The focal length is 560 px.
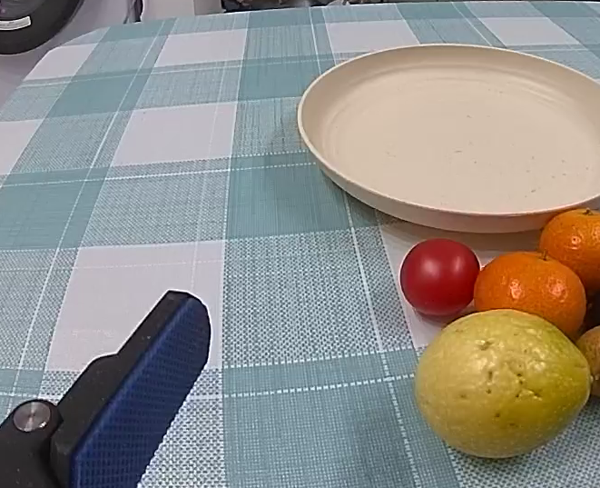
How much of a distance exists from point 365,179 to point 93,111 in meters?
0.208

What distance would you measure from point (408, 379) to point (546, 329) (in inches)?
2.49

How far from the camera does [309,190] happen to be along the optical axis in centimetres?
29.1

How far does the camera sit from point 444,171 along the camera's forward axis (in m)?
0.292

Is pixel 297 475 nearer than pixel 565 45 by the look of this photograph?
Yes

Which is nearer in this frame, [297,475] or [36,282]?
[297,475]

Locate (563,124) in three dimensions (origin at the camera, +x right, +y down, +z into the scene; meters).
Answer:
(0.168, -0.075, 0.324)

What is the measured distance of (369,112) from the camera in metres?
0.342

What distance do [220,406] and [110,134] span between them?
21.7 centimetres

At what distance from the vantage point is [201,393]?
0.199 meters

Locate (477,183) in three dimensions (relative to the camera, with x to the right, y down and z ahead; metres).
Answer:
(0.093, -0.031, 0.282)

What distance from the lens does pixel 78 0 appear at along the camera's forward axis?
51.76 inches

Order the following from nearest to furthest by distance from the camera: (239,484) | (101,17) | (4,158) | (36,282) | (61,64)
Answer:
(239,484) → (36,282) → (4,158) → (61,64) → (101,17)

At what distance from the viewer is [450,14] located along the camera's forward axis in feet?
1.631

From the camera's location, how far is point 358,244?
257 mm

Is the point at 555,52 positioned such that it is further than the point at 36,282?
Yes

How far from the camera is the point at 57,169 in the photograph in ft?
1.039

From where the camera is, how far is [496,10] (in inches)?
20.01

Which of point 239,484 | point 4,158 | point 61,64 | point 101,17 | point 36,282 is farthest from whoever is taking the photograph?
point 101,17

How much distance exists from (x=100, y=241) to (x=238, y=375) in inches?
4.23

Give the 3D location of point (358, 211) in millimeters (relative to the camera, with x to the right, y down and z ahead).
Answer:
(29, -16, 275)

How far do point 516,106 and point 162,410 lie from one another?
325mm

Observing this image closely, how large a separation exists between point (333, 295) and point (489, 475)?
99mm
